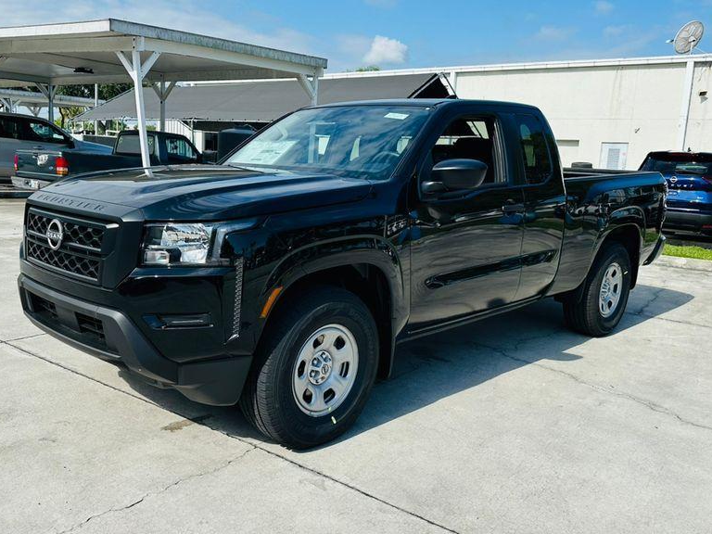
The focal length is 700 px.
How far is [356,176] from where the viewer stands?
13.6 ft

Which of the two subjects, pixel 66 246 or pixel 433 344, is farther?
pixel 433 344

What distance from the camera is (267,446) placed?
12.1 ft

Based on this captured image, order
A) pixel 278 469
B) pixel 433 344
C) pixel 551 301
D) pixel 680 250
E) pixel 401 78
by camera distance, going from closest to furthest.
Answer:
pixel 278 469, pixel 433 344, pixel 551 301, pixel 680 250, pixel 401 78

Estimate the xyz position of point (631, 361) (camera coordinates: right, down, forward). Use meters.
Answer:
(2.18, 0.74, 5.67)

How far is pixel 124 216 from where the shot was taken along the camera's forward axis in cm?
321

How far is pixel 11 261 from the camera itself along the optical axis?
8183 mm

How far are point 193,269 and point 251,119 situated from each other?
2216cm

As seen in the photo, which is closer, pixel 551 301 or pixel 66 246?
pixel 66 246

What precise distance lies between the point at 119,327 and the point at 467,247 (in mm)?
2292

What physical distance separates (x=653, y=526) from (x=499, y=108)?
295cm

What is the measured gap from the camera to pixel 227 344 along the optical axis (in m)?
3.22

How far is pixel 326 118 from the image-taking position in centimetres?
498

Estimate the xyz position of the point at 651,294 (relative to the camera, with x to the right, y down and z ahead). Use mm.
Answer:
(3436, 319, 8375)

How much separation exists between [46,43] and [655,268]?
1148 centimetres

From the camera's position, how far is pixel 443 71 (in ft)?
83.3

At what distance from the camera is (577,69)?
76.4 ft

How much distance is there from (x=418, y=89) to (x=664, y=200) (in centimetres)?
1737

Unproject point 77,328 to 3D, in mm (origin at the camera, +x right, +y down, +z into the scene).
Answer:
(-1406, 311, 3458)

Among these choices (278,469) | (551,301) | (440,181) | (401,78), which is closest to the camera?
(278,469)

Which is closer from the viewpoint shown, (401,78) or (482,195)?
(482,195)

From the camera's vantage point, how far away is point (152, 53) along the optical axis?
1242cm

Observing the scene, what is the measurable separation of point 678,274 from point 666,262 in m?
0.71
